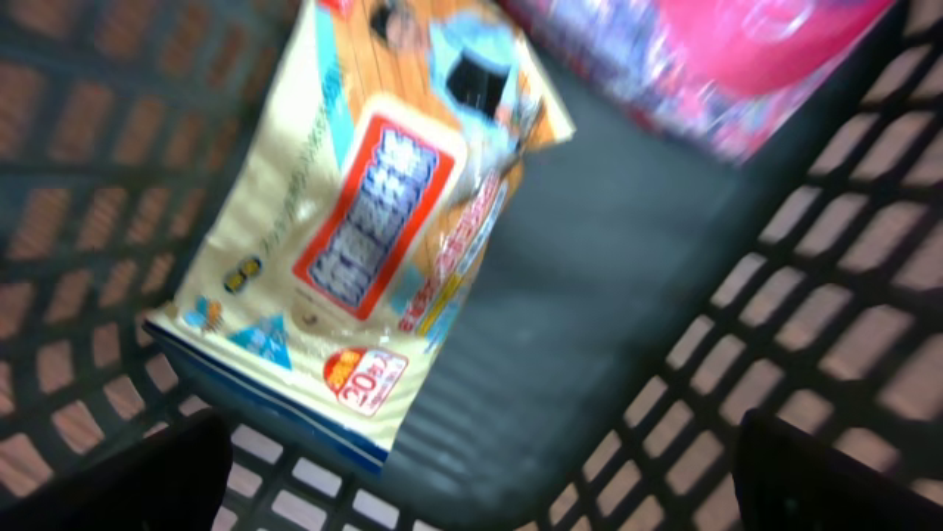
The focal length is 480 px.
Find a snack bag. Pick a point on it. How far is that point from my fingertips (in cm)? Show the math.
Where the fingertips would meet: pixel (469, 436), depth ≈ 9.5 cm
Snack bag: pixel (313, 310), depth ≈ 21.7 cm
Forward = object depth - fingertip depth = 21.7 - 9.5 = 12.2 cm
Right of the fingertips ≈ -7.2 cm
Down from the fingertips ≈ -1.4 cm
Straight-line distance = sqrt(forward^2 + right^2 + down^2) = sqrt(12.2^2 + (-7.2)^2 + (-1.4)^2) = 14.2 cm
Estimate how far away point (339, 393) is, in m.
0.233
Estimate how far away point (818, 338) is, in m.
0.176
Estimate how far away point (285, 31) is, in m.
0.199
